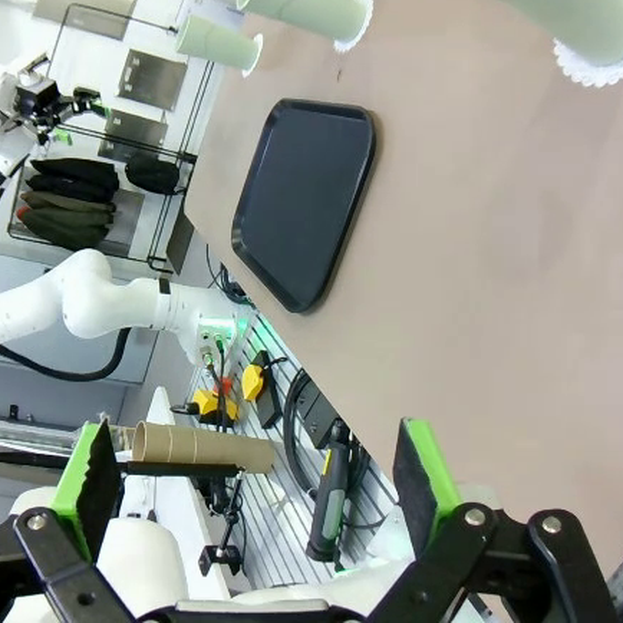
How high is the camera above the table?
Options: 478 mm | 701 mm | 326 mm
326 mm
